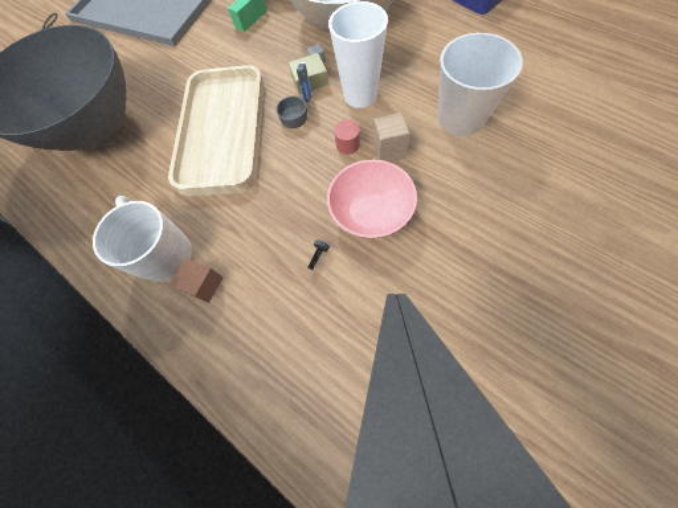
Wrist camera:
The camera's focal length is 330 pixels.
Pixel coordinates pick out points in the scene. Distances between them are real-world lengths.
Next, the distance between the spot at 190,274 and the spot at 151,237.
3.9 inches
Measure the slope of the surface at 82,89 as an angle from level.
49 degrees
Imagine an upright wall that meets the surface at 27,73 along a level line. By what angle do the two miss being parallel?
24 degrees
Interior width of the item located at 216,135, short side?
4.1 inches
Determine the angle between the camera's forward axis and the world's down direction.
22 degrees
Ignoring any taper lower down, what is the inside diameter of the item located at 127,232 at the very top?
2.8 inches
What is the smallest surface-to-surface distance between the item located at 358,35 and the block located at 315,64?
1.1 inches
